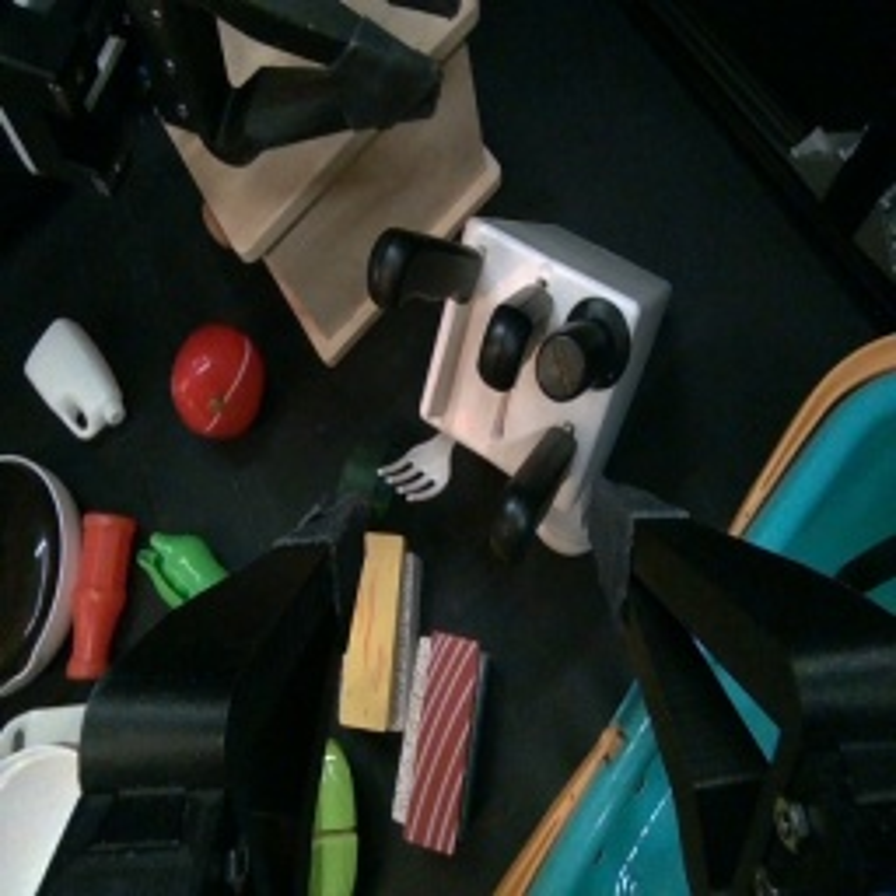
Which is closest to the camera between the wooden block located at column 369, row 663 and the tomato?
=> the wooden block
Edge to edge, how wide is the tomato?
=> 51 mm
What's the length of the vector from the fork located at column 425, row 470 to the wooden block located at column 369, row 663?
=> 82 mm
